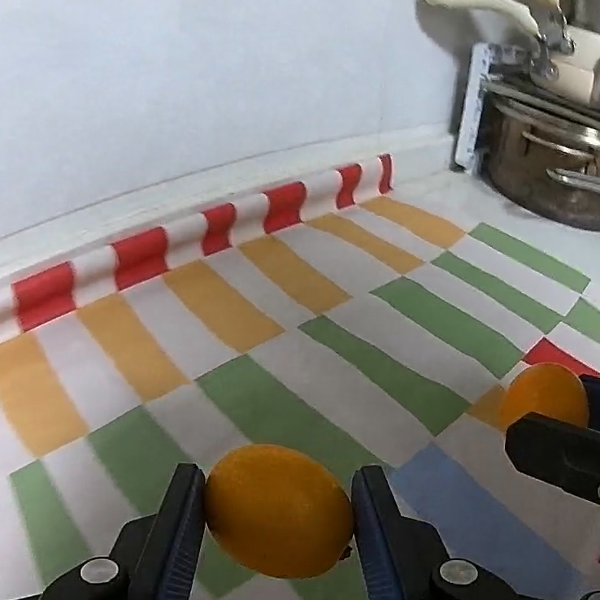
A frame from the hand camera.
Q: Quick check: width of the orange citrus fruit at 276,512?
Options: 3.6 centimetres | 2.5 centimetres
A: 3.6 centimetres
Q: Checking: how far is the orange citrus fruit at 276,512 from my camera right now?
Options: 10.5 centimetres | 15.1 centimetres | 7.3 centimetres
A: 10.5 centimetres
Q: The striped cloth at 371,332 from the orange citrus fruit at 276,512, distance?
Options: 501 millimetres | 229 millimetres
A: 229 millimetres
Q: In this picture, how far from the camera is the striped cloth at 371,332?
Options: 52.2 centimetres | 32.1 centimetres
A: 32.1 centimetres
